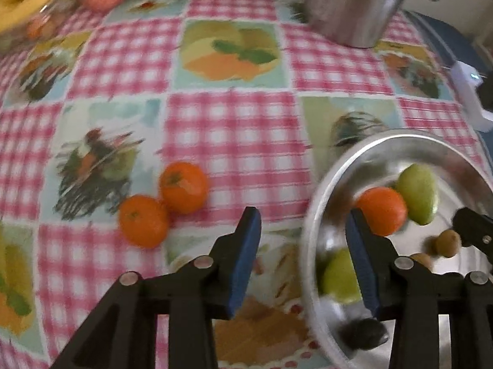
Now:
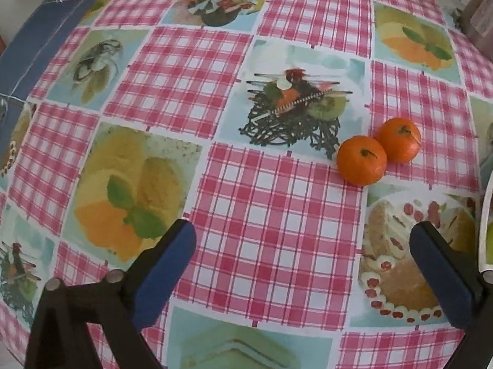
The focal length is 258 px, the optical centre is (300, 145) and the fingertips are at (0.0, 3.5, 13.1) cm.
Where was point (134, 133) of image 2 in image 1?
out of view
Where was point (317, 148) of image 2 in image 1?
[112, 212]
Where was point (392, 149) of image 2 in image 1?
[174, 201]
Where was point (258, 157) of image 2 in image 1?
[68, 233]
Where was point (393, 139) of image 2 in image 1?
[167, 191]
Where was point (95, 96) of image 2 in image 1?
out of view
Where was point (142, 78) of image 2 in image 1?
out of view
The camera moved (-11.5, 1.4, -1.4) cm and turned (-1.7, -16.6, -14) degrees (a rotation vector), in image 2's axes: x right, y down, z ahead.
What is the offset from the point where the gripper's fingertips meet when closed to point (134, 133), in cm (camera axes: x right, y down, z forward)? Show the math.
In image 1: out of view, so can't triangulate
Depth by eye ≈ 19.1 cm
Right of the camera ≈ -14.5 cm
Down from the camera ≈ -1.1 cm
Offset = (right, down, depth) - fingertips = (-14.5, -1.1, 19.1) - (0.0, 3.5, 13.1) = (-14.5, -4.6, 6.0) cm
Between the fingers? no
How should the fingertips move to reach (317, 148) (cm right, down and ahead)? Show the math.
In image 1: (112, 212)
Lens distortion: too large to triangulate
Depth by eye ≈ 20.5 cm
Right of the camera = (x - centre x) * depth / focal length = (317 - 300) * 20.5 / 258 = 1.4 cm
Down from the camera = (y - centre y) * depth / focal length = (148 - 145) * 20.5 / 258 = 0.2 cm
Offset = (right, down, depth) - fingertips = (1.4, 0.2, 20.5) - (0.0, 3.5, 13.1) = (1.4, -3.3, 7.4) cm
Between the fingers? no
